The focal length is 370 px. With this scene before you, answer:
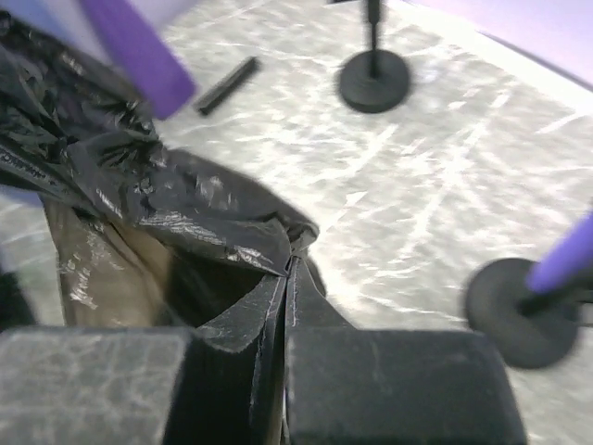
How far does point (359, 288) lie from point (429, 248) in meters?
0.10

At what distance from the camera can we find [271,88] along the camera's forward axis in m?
0.57

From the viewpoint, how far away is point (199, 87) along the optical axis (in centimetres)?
59.7

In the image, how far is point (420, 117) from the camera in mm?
504

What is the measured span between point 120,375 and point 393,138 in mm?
502

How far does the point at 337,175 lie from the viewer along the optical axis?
0.49 m

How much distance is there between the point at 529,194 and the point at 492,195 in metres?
0.04

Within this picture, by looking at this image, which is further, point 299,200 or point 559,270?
point 299,200

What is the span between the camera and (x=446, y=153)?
47.5cm

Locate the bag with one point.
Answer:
(167, 199)

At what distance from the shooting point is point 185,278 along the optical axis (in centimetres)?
17.5

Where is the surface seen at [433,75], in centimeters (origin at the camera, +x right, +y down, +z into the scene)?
(18.9, -21.1, 52.7)

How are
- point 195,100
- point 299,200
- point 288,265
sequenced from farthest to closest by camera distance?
point 195,100 → point 299,200 → point 288,265

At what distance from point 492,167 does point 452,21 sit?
10.41 inches

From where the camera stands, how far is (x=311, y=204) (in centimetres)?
48.0

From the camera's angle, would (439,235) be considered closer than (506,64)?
Yes

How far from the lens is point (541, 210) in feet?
1.40

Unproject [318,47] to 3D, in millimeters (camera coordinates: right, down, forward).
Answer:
(24, -280, 587)
